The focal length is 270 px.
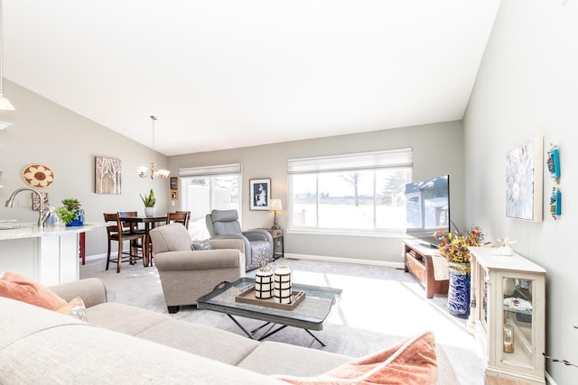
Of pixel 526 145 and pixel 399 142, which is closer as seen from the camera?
pixel 526 145

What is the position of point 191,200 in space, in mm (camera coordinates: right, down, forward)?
(-2323, 195, 6465)

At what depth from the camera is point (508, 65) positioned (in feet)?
7.13

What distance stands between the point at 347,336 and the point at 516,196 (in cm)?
164

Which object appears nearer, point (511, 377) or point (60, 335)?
point (60, 335)

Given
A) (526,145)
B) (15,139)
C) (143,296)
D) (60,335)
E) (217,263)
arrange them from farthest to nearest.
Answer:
(15,139) → (143,296) → (217,263) → (526,145) → (60,335)

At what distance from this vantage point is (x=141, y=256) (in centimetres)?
495

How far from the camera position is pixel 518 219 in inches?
77.0

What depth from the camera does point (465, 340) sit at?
210cm

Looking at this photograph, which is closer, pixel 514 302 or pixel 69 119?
pixel 514 302

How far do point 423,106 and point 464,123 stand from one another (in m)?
0.71

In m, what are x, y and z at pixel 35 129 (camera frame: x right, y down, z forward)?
(-4.17, -1.04, 4.45)

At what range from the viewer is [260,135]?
5082 mm

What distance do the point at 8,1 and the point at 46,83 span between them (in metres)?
1.73

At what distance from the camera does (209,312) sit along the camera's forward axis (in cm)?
261

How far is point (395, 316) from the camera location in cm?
251

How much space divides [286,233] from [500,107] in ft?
12.3

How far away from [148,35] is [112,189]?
12.0ft

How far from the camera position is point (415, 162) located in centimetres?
423

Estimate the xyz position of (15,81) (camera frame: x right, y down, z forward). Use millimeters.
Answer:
(-4223, -1717, 4176)

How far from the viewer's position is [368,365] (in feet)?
1.83

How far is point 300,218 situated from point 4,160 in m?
4.81

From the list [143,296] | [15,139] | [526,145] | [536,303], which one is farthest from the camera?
[15,139]
